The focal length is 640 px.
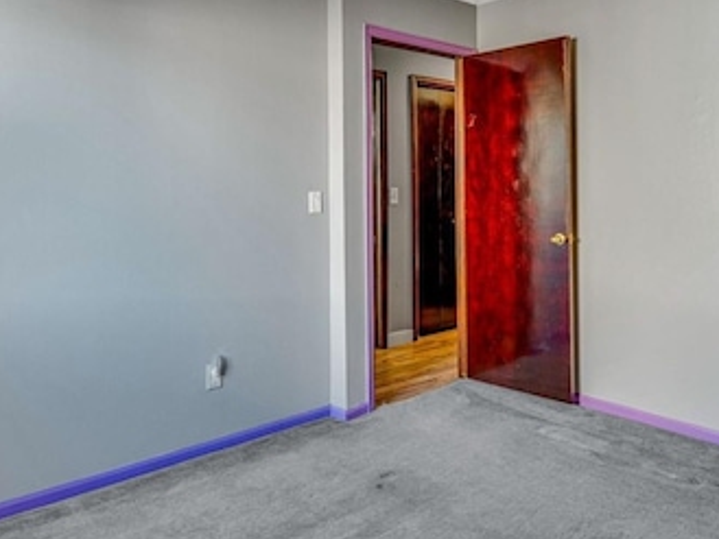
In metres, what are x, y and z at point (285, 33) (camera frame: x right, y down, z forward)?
(-0.39, -1.29, 3.44)

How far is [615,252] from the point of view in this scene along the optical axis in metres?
3.41

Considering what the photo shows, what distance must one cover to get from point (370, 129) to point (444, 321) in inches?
95.3

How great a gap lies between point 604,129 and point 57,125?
8.80 feet

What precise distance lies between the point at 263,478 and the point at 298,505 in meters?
0.33

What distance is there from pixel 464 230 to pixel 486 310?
56 cm

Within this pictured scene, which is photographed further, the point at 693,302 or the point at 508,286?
the point at 508,286

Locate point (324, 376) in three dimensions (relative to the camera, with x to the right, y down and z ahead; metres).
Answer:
(-0.17, 0.59, 3.81)

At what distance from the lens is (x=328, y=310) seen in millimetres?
3784

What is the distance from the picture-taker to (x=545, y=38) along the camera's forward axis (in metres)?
3.67

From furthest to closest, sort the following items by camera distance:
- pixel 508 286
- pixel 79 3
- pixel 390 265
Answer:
1. pixel 390 265
2. pixel 508 286
3. pixel 79 3

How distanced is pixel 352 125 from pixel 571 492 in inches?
86.5

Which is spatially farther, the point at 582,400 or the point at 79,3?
the point at 582,400

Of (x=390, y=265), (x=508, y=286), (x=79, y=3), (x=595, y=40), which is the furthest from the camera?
(x=390, y=265)

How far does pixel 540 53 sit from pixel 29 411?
10.2 feet

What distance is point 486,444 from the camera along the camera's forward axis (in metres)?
3.24

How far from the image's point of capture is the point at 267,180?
3.48 meters

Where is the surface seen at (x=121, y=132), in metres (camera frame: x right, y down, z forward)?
(-1.04, -0.63, 3.01)

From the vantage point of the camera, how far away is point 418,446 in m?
3.28

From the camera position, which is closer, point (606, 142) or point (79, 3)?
point (79, 3)

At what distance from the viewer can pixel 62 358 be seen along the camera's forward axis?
2.96 metres

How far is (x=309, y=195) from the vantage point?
3.64 m

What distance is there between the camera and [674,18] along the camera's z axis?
9.70 ft
